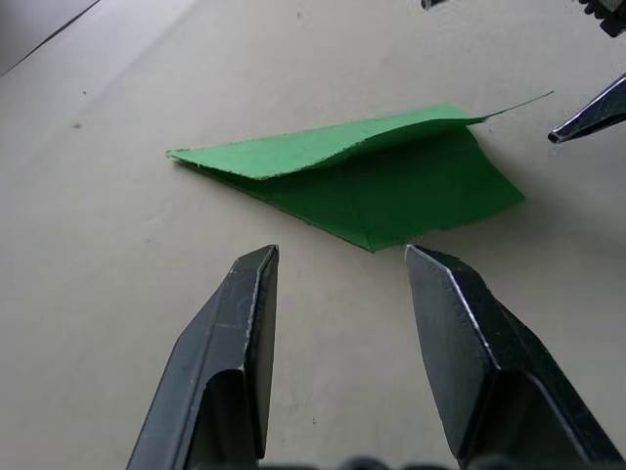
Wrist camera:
* **more remote of the spot at <417, 207> and the spot at <315, 305>:** the spot at <417, 207>
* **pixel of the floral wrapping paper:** floral wrapping paper not visible
* **range to the spot at <319, 105>:** 210mm
* **the paper @ <373, 176> observed depth:** 184mm
